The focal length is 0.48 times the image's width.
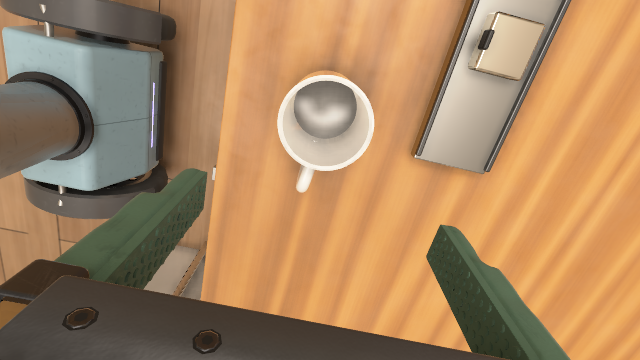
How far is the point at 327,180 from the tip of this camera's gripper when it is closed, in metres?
0.21

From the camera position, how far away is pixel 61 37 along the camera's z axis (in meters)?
0.68

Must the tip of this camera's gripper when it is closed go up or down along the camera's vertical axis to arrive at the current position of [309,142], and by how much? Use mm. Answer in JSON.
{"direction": "up", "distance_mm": 54}

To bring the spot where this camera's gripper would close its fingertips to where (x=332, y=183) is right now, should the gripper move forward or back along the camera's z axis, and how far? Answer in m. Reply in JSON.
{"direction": "forward", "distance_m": 0.209}

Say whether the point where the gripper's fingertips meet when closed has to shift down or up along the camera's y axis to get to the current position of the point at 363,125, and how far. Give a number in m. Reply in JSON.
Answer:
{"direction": "up", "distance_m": 0.065}

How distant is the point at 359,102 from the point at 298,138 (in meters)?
0.07

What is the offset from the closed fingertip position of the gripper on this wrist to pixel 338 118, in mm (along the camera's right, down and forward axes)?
(18, -81, 175)

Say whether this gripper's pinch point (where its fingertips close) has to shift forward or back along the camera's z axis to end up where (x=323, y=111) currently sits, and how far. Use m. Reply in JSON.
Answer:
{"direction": "forward", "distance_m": 0.172}

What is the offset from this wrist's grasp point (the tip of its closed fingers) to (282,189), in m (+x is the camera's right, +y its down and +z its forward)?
(-0.044, -0.006, 0.213)

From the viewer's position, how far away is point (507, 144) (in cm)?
34.1

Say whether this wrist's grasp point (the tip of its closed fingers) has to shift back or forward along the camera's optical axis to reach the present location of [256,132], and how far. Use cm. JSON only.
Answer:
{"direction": "forward", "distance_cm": 18.7}

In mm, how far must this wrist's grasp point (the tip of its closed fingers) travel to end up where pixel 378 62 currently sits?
214

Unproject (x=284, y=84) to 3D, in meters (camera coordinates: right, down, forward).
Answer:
(-0.036, -0.096, 0.320)

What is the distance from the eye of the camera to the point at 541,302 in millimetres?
425

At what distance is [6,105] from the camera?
0.55 meters

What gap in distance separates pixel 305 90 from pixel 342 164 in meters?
0.10

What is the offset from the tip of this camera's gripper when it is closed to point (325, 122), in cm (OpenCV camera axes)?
(0.4, -7.7, 17.6)

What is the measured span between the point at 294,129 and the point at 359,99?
6.7cm

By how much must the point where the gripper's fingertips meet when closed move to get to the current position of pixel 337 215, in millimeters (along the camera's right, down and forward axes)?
(20, 25, 225)

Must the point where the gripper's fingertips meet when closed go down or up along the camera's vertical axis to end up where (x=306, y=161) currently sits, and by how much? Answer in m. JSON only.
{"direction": "up", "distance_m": 0.033}
